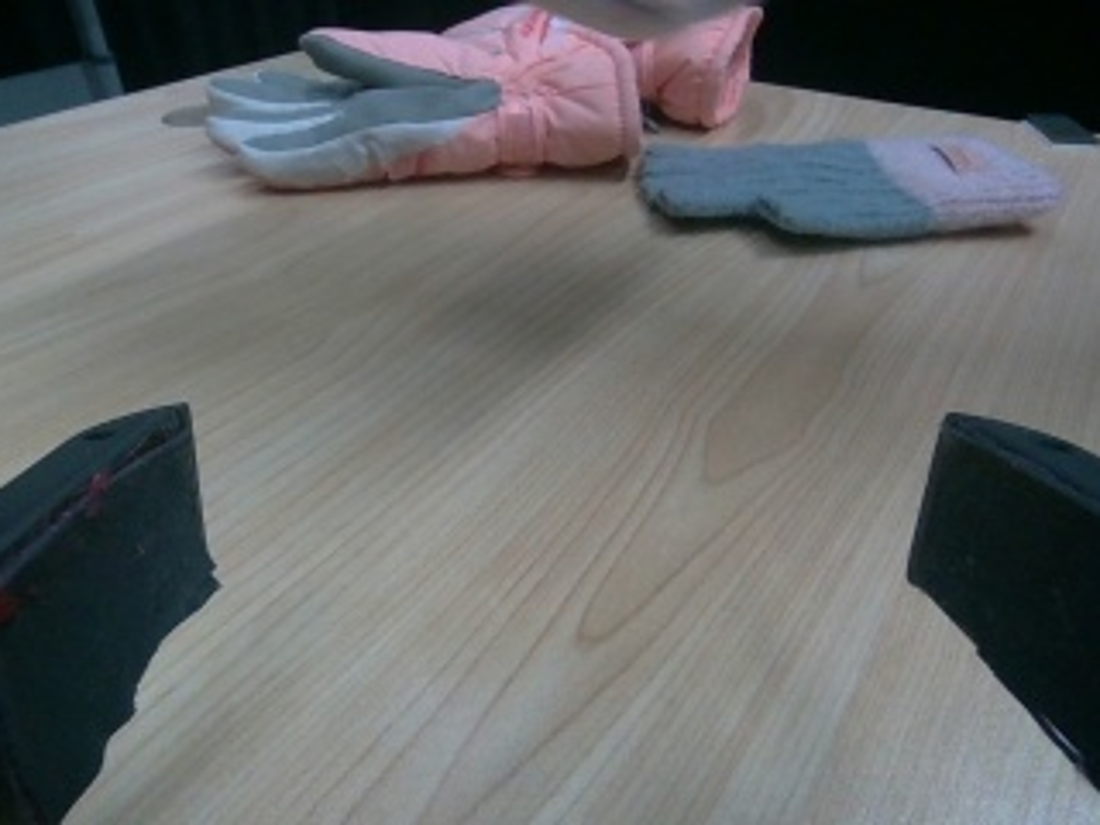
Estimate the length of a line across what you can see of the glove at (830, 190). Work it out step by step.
Real span: about 16.1 cm
Edges: (648, 195), (1057, 184)
Apparent span = sqrt((1057 - 648)^2 + (195 - 184)^2) = 409 px
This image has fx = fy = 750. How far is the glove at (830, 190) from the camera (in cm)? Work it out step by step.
Depth = focal length * real span / apparent span = 750 * 16.1 / 409 = 29.5 cm
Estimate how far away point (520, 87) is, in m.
0.348
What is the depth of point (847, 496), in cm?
18.2
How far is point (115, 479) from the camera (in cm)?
7.4
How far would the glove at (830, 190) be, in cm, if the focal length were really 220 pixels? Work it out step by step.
Depth = focal length * real span / apparent span = 220 * 16.1 / 409 = 8.7 cm
